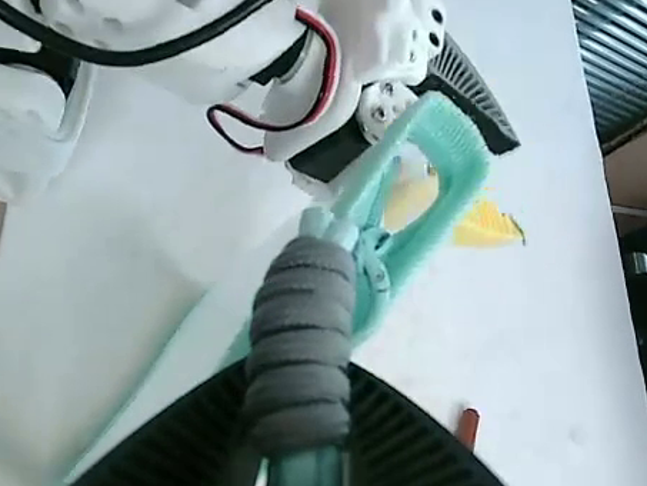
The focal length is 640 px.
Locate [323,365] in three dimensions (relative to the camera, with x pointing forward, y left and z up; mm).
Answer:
(109, 0, -21)

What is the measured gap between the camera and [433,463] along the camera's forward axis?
96 mm

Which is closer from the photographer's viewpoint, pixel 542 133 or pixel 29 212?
pixel 29 212

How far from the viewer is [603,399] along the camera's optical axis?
497 millimetres

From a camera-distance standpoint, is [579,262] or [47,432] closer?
[47,432]

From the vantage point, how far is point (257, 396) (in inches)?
4.17

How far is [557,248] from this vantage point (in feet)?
1.703

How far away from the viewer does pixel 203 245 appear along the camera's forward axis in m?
0.349

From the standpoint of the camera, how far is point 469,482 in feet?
0.302

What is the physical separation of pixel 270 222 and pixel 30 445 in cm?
16.9

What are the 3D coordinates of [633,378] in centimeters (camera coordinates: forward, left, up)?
(52.5, -25.4, -11.1)

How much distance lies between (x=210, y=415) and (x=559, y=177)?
0.499 meters

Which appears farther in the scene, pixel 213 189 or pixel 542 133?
pixel 542 133

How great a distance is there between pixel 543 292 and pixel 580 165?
0.471 feet

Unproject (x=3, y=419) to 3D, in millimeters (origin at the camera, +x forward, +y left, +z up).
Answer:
(275, 136, -75)

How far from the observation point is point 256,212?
37.3 centimetres

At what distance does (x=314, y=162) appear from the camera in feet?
0.753

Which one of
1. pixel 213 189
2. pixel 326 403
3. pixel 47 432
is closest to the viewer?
pixel 326 403

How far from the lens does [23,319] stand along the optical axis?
11.46 inches

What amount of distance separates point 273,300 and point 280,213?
0.890ft

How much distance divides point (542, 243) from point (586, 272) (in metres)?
0.054

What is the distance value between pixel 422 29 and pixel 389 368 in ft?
0.773

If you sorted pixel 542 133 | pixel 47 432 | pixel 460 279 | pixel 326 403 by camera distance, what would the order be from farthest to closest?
pixel 542 133 → pixel 460 279 → pixel 47 432 → pixel 326 403
